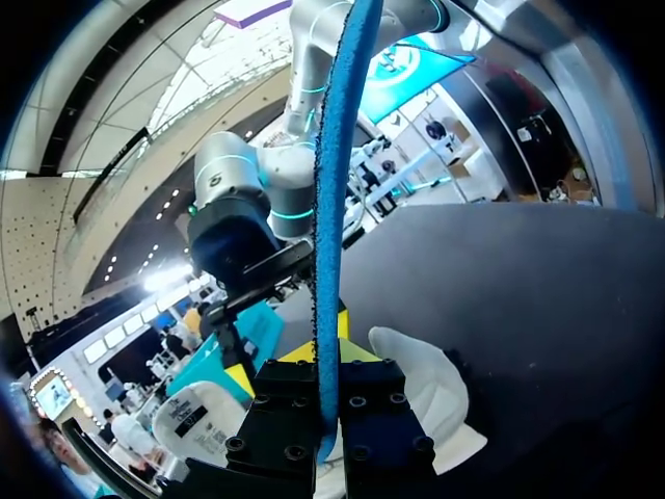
Operator: closest to cam between pixel (216, 230) and pixel (175, 242)?
Robot: pixel (216, 230)
Operator: Compute the norm of the vector from pixel (493, 238) to pixel (264, 347). I need it in cm.
Robot: ~58 cm
Operator: From the camera's viewpoint, is pixel (220, 301) closer in than pixel (513, 200)?
Robot: yep
